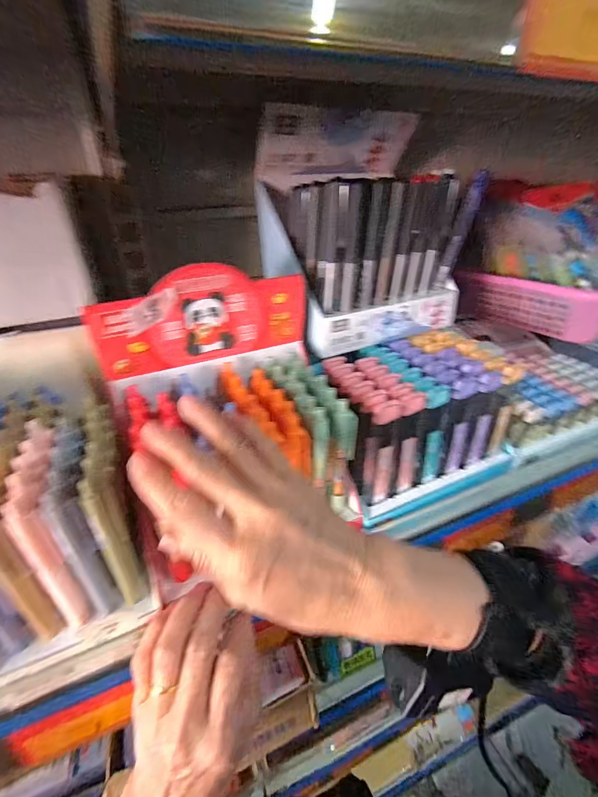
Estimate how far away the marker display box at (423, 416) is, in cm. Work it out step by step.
Opposite edges: (354, 414), (523, 368)
Physical size ≈ 16.9 cm
Size in pixels = sqrt((523 - 354)^2 + (414 - 368)^2) = 175 px
Focal length ≈ 350 px
Depth = focal length * physical size / size in pixels = 350 * 16.9 / 175 = 33.8 cm
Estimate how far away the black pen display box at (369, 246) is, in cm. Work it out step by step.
Opposite edges: (339, 108), (339, 355)
Physical size ≈ 24.2 cm
Size in pixels = 355 - 108 = 247 px
Depth = focal length * physical size / size in pixels = 350 * 24.2 / 247 = 34.3 cm
